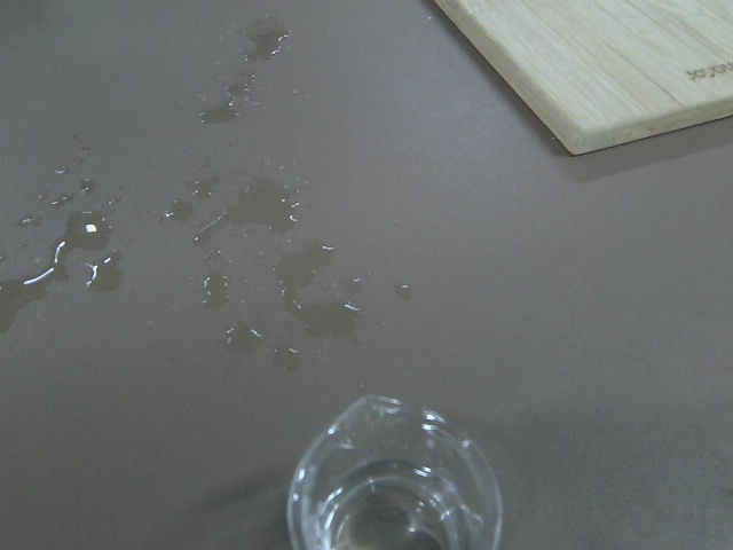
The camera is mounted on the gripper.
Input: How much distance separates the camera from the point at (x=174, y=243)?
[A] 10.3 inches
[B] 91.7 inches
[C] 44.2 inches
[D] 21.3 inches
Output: A
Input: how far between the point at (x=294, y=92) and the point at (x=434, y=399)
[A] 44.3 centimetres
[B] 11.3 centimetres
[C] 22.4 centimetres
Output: C
